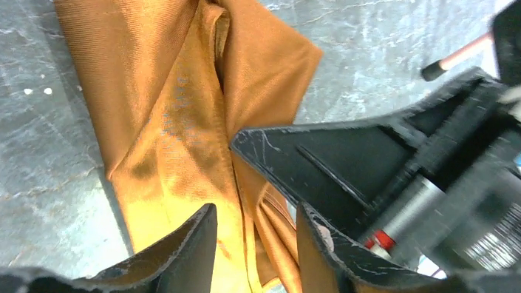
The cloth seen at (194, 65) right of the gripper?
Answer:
no
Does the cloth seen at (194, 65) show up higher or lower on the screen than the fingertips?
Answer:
higher
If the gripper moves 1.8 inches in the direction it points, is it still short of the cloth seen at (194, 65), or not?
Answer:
yes
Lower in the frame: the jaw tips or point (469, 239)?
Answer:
point (469, 239)
